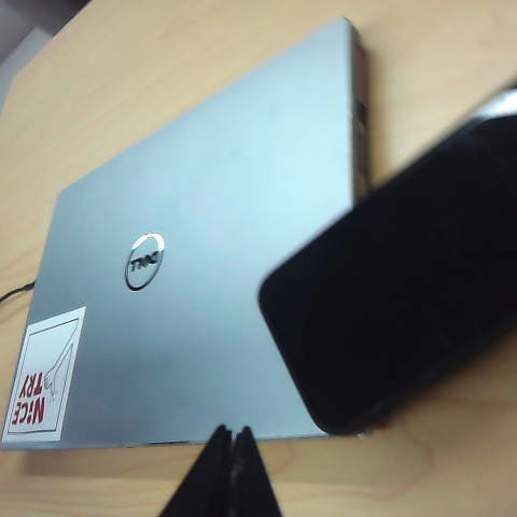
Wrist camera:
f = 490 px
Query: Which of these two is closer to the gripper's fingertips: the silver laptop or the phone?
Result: The phone.
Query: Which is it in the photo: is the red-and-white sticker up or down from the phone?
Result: Down.
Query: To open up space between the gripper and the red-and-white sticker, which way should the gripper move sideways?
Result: Right.
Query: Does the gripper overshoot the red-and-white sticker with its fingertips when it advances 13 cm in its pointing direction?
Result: Nope.
